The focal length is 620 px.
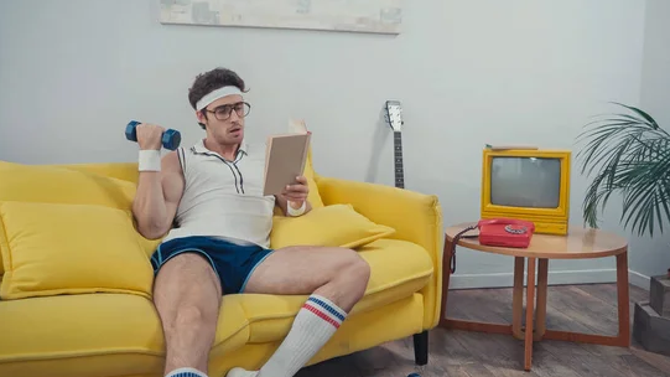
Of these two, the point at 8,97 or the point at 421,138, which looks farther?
the point at 421,138

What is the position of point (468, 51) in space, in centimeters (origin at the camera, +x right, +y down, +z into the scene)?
(64, -65, 295)

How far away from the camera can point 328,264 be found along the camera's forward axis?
1741 millimetres

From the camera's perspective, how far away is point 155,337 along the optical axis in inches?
55.9

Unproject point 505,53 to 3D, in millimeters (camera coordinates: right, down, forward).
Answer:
(831, -654, 3001)

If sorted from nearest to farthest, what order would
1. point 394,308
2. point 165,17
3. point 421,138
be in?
point 394,308 → point 165,17 → point 421,138

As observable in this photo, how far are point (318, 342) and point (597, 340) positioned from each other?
128 centimetres

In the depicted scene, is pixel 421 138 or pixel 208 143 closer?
pixel 208 143

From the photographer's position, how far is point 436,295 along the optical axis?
2154 millimetres

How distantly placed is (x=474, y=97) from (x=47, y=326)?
224 centimetres

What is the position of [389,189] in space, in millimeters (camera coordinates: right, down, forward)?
(201, 2, 2279)

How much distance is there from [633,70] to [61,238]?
2.86 m

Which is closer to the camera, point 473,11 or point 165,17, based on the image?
point 165,17

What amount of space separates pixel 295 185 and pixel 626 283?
1.27 m

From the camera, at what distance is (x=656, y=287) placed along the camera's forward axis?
7.58 feet

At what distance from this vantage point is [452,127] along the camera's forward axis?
297 centimetres

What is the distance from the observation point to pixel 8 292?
1461 millimetres

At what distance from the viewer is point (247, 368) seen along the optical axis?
164 centimetres

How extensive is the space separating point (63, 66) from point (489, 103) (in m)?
1.91

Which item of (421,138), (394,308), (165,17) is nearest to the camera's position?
(394,308)

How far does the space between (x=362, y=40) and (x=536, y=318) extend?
1.40 meters

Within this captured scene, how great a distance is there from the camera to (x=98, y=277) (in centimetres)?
153

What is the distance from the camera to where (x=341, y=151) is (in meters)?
2.82
